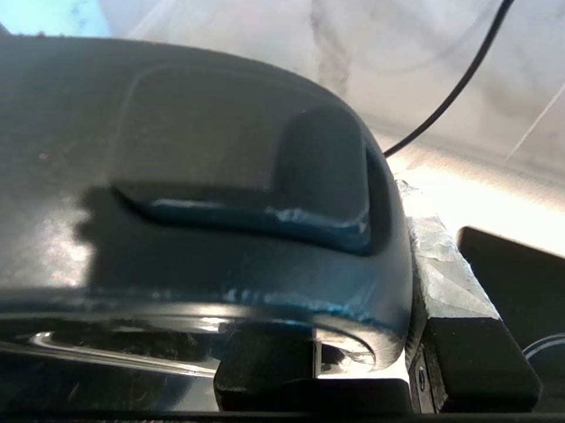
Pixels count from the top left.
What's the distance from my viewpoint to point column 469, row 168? approximately 17.2 inches
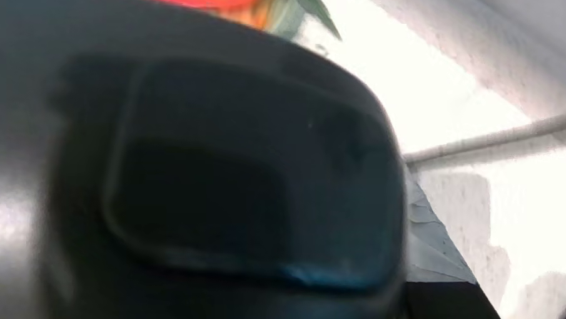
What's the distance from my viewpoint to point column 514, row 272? approximately 10.1 inches
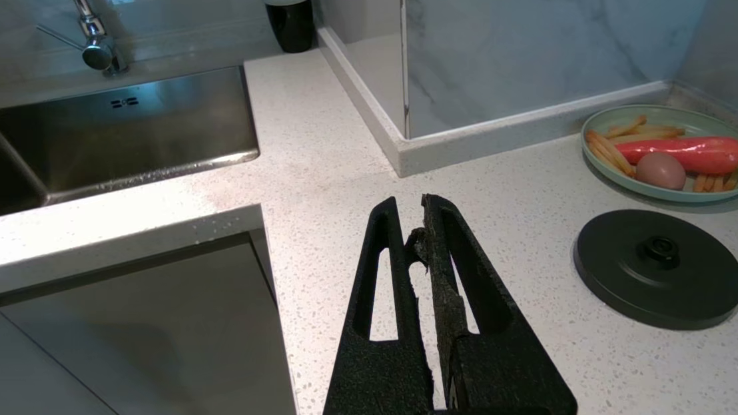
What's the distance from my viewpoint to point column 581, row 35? approximately 19.9 inches
